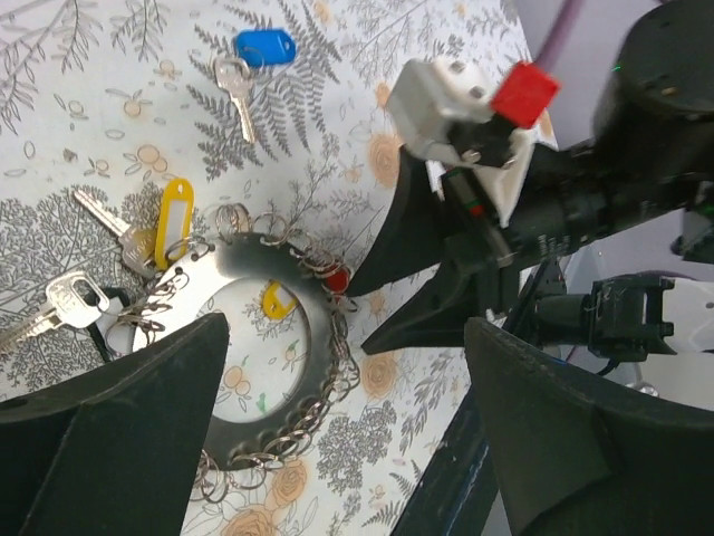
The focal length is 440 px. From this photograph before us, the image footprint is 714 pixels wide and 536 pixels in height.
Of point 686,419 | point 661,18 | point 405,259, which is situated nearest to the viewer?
point 686,419

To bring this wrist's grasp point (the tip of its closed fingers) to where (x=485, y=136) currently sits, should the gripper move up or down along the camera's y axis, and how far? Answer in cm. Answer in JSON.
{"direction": "up", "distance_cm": 7.1}

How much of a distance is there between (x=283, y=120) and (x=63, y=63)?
128mm

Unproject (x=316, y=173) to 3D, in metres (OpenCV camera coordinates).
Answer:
(-0.023, -0.070, 0.311)

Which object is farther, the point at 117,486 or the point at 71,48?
the point at 71,48

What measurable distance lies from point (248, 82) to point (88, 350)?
0.182m

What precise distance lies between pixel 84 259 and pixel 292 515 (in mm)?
201

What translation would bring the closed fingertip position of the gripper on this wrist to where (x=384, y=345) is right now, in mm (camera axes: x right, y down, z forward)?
(24, 29, 131)

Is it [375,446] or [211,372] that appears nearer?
[211,372]

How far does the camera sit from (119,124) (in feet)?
0.725

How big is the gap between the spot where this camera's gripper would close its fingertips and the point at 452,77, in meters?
0.106

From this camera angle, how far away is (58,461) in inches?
2.51

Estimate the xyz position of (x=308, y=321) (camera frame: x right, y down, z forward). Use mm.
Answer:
(-27, 33, 297)

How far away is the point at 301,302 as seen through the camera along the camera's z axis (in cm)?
29.4

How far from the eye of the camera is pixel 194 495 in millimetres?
237

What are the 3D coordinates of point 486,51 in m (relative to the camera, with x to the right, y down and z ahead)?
(0.161, -0.255, 0.503)

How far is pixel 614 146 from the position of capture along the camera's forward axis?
202 mm

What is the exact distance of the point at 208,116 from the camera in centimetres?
25.5

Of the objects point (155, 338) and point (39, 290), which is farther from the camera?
point (155, 338)

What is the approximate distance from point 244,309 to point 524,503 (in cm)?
19.9

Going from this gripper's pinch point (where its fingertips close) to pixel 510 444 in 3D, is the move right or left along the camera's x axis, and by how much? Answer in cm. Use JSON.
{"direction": "right", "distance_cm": 4.1}

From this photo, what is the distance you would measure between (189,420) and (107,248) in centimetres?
13.5

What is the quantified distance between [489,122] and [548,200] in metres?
0.083

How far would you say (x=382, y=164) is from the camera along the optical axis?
0.362m

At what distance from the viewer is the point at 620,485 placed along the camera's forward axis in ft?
0.210

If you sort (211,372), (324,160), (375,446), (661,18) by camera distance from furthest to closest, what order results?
(375,446) → (324,160) → (661,18) → (211,372)

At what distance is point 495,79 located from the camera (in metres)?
0.516
